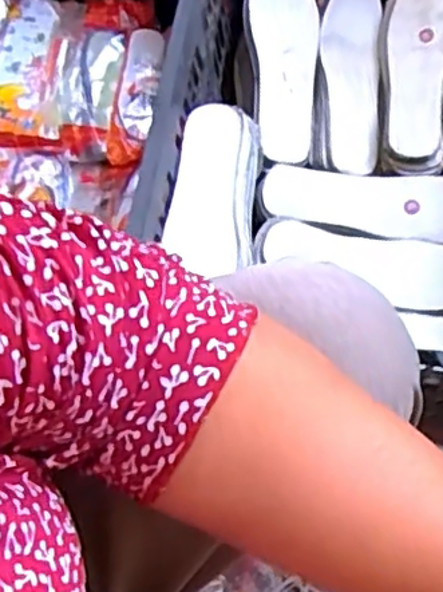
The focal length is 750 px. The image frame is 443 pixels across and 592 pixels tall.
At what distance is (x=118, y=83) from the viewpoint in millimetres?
984

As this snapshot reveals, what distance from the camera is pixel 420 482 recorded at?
287 mm

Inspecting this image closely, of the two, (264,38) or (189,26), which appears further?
(264,38)

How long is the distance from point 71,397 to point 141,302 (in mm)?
45

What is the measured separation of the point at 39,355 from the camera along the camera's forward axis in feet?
0.868

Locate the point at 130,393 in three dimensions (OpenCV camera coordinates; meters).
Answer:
(-0.035, 0.039, 0.297)

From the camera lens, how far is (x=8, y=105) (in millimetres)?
969

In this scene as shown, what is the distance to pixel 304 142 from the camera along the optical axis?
0.777m

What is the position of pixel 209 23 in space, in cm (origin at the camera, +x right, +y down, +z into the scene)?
(-0.9, -27.6, 79.3)

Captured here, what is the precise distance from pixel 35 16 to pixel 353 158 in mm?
496

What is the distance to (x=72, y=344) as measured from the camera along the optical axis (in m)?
0.281

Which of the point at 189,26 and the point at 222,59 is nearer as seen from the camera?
the point at 189,26

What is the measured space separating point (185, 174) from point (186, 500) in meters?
0.440

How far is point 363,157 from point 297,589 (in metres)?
0.453

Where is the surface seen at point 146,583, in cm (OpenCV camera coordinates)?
(-4.3, 16.7, 42.6)

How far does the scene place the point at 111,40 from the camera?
3.326 feet

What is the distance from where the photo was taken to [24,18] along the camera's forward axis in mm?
1014

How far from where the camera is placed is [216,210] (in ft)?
2.327

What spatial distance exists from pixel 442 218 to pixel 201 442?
0.498 metres

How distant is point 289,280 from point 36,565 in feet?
0.588
